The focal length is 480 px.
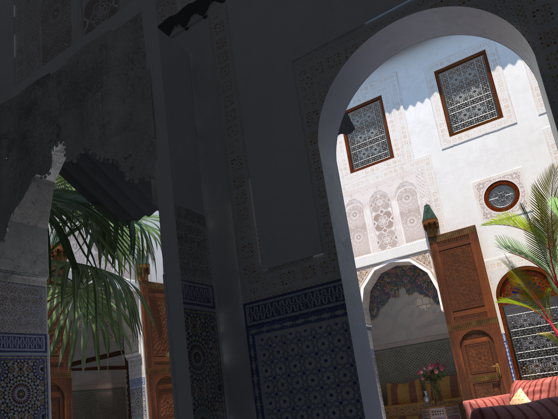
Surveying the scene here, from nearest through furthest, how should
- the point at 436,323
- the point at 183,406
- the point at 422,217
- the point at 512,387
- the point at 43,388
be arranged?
the point at 183,406 < the point at 43,388 < the point at 512,387 < the point at 422,217 < the point at 436,323

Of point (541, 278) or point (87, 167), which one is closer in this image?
point (87, 167)

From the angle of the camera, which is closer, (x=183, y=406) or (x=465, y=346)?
(x=183, y=406)

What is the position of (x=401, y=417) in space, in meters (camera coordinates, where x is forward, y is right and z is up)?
(7.21, 1.96, -3.28)

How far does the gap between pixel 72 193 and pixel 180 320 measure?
213 centimetres

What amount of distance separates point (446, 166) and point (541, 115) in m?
1.17

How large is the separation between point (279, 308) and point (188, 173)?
0.69 metres

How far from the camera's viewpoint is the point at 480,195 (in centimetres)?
598

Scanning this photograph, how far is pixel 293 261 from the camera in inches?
68.5

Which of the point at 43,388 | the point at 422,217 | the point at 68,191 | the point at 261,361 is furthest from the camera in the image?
the point at 422,217

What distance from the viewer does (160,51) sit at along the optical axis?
2120 millimetres

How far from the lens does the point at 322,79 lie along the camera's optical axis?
1881mm

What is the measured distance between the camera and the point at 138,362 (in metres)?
5.80

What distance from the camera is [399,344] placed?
8.21 meters

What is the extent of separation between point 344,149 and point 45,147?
5348 mm

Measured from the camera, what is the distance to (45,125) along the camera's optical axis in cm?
226

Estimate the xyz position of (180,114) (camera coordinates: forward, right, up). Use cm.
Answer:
(210, -41, 39)

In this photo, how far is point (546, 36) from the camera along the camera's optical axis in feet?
4.93

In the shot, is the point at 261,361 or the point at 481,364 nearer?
the point at 261,361

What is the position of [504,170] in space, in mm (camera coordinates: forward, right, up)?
(5929, 2720, 460)

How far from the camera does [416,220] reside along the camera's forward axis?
248 inches

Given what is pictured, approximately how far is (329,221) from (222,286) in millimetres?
514

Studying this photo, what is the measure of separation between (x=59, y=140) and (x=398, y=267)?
519 centimetres
